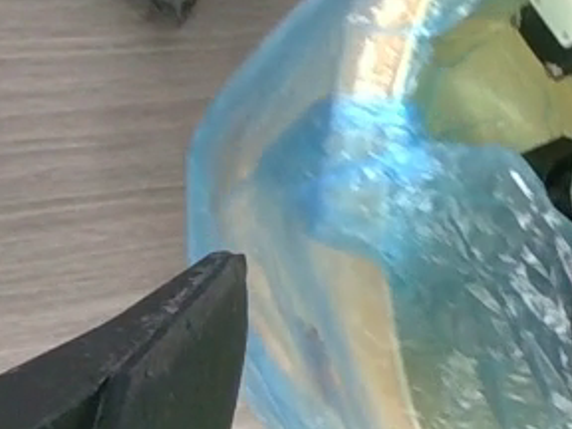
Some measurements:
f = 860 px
sensor-to-spot at pixel (x=62, y=52) distance: 39.0 centimetres
depth at the spot at pixel (x=32, y=114): 38.5 centimetres
deeper of the spot at pixel (x=193, y=50) and the spot at pixel (x=521, y=322): the spot at pixel (x=193, y=50)
depth at the spot at pixel (x=332, y=116): 16.3 centimetres
depth reading for the spot at pixel (x=235, y=239): 21.5 centimetres
the spot at pixel (x=507, y=173) z-depth: 16.7 centimetres
Euclidean distance the spot at pixel (x=62, y=52) to the spot at pixel (x=235, y=239): 20.9 centimetres
